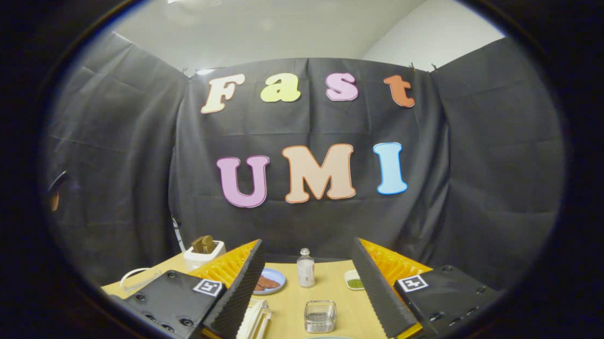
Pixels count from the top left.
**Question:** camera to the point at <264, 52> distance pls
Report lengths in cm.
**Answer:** 189.9 cm

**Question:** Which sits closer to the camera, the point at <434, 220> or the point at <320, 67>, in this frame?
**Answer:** the point at <434, 220>

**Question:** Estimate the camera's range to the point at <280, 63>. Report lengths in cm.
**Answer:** 102.3 cm

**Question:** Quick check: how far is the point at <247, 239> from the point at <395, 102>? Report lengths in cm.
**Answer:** 130.1 cm

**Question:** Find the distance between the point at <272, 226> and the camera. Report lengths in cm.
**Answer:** 89.0 cm

